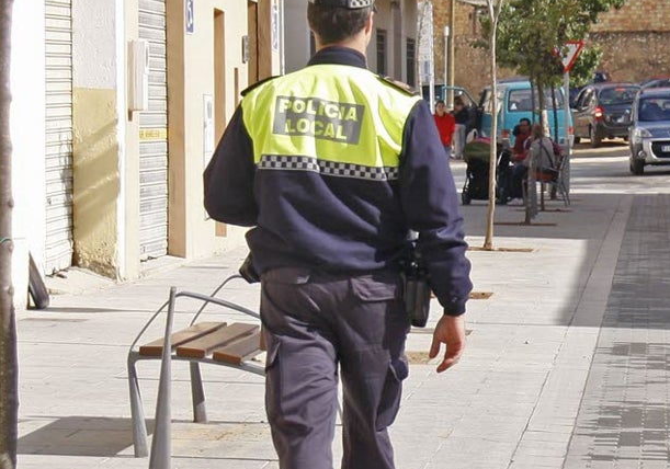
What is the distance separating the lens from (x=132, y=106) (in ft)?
57.5

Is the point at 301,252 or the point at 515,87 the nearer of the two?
the point at 301,252

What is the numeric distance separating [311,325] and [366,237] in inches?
11.4

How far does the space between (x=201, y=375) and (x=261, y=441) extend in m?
1.77

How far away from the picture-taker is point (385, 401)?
5.77 m

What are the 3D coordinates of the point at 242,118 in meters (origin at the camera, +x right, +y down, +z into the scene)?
(-0.26, -0.33, 5.80)

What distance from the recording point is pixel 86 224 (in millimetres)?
16983

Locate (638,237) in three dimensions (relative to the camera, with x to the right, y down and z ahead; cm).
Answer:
(372, 3, 2490)

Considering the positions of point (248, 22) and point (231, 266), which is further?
point (248, 22)

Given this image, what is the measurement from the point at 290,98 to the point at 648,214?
24.7 metres

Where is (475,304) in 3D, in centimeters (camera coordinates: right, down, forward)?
(109, 54, 1589)

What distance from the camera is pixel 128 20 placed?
17.5m

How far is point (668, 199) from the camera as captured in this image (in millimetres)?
33797

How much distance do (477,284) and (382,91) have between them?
1220 centimetres

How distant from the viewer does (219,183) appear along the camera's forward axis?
5.82 meters

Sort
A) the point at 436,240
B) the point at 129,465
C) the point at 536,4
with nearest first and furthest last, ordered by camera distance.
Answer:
the point at 436,240
the point at 129,465
the point at 536,4

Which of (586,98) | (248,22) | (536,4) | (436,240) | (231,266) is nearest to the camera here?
(436,240)

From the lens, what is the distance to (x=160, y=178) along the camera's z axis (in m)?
19.7

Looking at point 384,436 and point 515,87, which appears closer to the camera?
point 384,436

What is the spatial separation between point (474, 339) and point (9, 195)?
7728mm

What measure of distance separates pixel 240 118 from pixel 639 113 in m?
36.7

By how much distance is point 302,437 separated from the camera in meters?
5.59

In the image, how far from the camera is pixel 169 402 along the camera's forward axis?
760 centimetres
